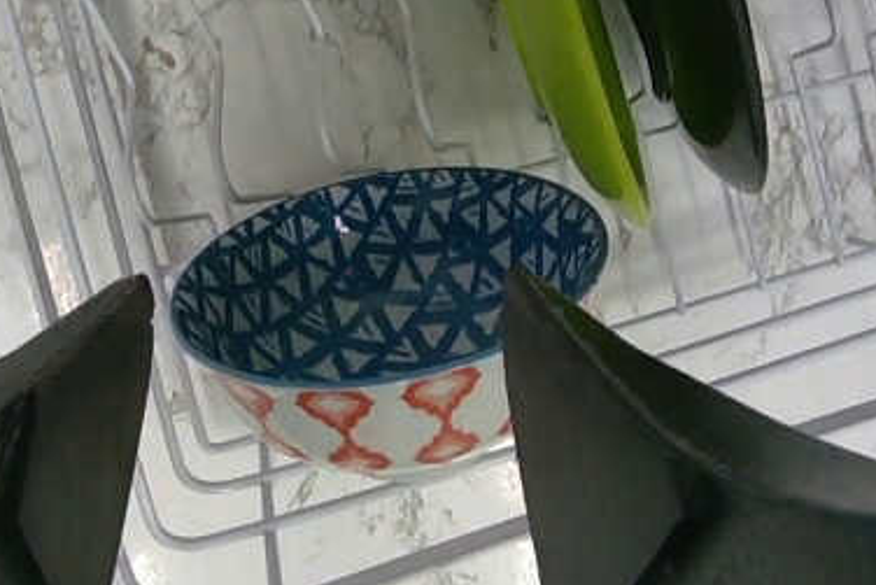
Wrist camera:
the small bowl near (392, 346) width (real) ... 10.3cm
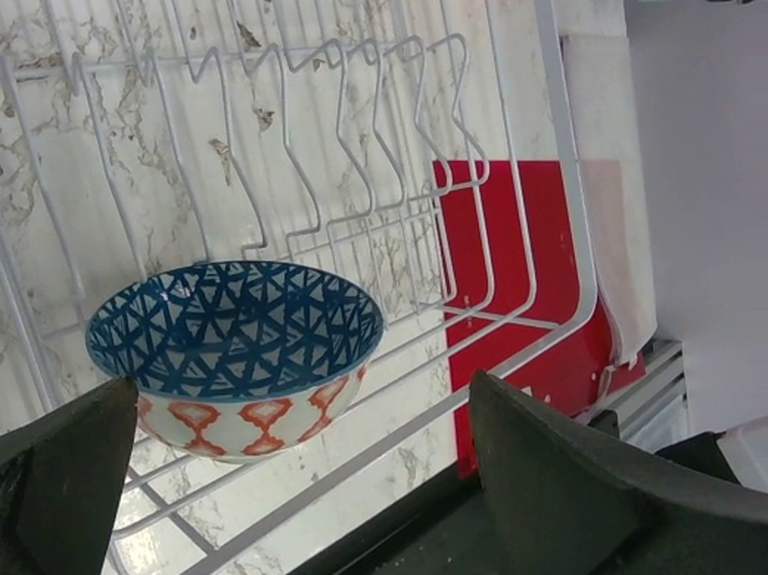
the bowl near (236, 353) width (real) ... 11.1cm
